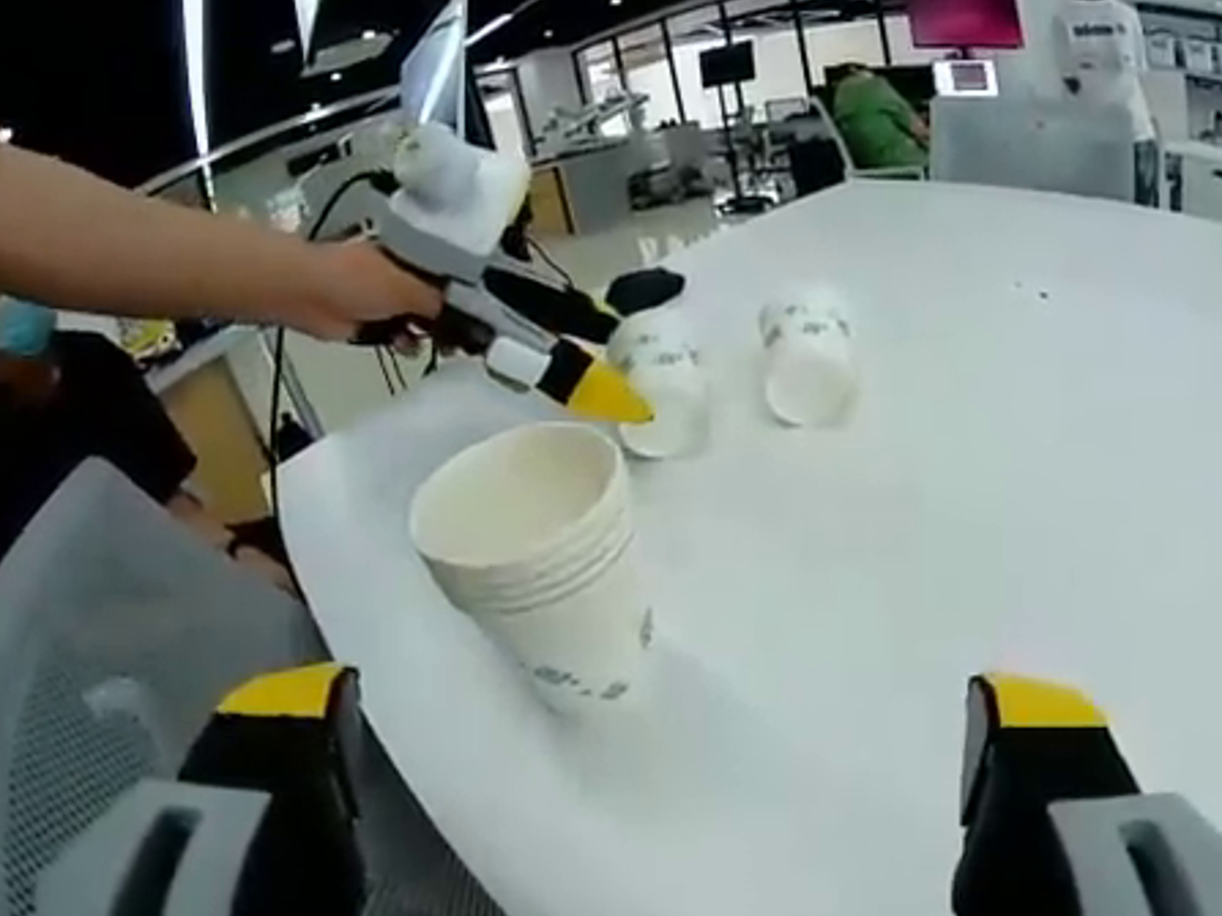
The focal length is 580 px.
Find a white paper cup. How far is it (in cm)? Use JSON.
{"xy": [652, 348], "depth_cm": 36.7}
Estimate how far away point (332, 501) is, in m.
0.400
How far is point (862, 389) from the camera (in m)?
0.391
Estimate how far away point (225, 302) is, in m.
0.257
